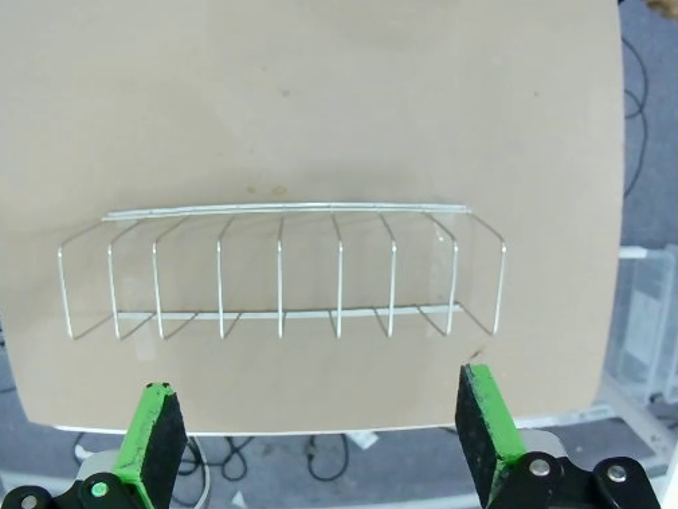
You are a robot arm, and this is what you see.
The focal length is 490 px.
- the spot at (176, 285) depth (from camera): 396 millimetres.
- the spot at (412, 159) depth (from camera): 389 millimetres.
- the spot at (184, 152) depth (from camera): 375 millimetres.
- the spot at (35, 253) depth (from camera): 382 millimetres.
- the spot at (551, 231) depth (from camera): 409 millimetres.
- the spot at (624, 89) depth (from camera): 1237 millimetres.
